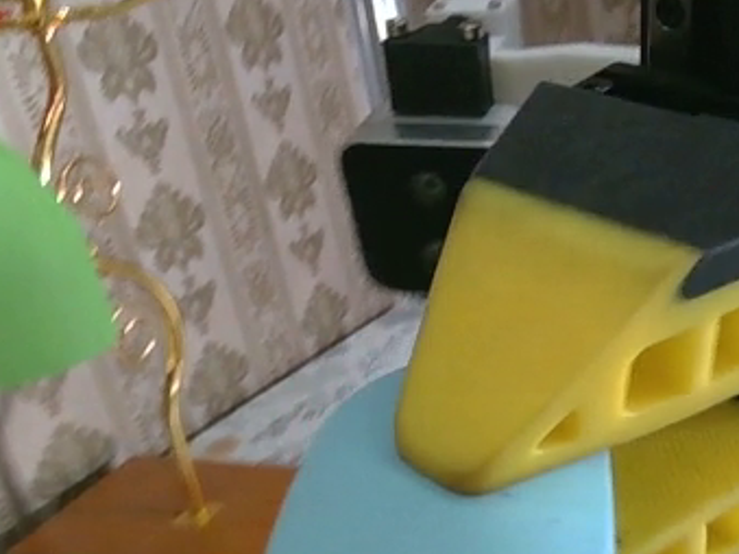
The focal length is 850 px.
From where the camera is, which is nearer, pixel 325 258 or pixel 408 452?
pixel 408 452

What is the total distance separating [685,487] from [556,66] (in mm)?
98

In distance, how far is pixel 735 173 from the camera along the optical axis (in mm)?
104

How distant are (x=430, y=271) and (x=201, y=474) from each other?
17.20 inches

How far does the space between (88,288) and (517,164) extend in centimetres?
32.7

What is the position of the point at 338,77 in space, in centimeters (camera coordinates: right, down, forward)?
(-2.7, -19.3, 85.0)

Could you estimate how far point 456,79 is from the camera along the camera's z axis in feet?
0.608

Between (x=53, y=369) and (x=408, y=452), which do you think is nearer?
(x=408, y=452)

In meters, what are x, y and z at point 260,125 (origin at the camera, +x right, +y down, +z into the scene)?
(-0.093, -0.132, 0.775)

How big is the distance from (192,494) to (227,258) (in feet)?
0.840

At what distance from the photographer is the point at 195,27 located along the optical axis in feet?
2.360

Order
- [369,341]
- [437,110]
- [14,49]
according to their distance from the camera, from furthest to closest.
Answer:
[369,341] > [14,49] > [437,110]

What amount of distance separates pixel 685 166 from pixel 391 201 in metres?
0.096

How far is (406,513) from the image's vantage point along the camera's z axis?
0.321 feet

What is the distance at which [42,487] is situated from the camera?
62.1cm

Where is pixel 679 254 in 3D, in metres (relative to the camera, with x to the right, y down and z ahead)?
(0.035, -0.003, 0.092)

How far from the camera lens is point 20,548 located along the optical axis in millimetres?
554

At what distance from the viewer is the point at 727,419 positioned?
12.8 cm

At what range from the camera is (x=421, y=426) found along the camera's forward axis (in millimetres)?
103

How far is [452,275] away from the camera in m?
0.108

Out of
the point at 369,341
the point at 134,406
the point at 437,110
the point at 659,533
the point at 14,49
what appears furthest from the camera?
the point at 369,341

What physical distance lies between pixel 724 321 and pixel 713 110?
4.7 centimetres

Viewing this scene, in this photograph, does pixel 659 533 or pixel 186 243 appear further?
pixel 186 243
